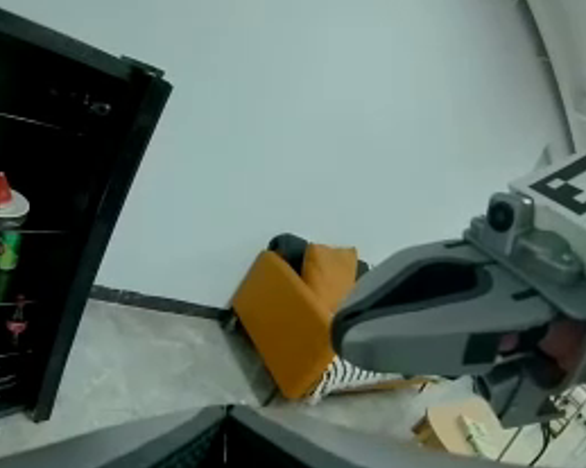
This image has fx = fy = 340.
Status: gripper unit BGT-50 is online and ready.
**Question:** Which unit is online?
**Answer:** Unit BGT-50 is online.

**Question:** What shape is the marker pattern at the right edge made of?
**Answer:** It is made of black and white blocks with square corners.

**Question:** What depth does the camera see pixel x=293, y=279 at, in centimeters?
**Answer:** 162

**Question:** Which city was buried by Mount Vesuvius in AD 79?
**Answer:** Pompeii was buried by the eruption.

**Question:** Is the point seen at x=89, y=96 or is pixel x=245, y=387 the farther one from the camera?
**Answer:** pixel x=245, y=387

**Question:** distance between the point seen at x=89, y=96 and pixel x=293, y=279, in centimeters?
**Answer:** 122

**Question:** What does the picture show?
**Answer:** A tilted view of a room shows a pale wall, an orange chair with a cushion, a black shelf unit or cabinet on the left, and grey gripper parts in the foreground.

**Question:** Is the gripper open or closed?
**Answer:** It's hard to tell for certain, because the gripper parts are only partly in view.

